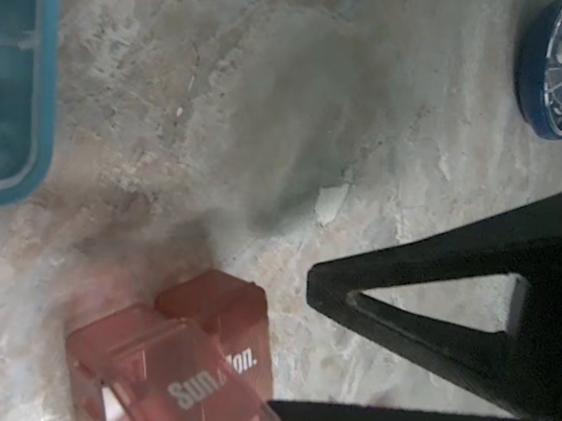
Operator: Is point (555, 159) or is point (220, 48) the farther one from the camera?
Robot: point (555, 159)
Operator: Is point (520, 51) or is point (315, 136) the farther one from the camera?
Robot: point (520, 51)
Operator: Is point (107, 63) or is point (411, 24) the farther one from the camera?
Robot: point (411, 24)
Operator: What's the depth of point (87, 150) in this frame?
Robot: 14.1 cm
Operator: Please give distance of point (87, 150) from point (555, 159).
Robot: 31.8 cm
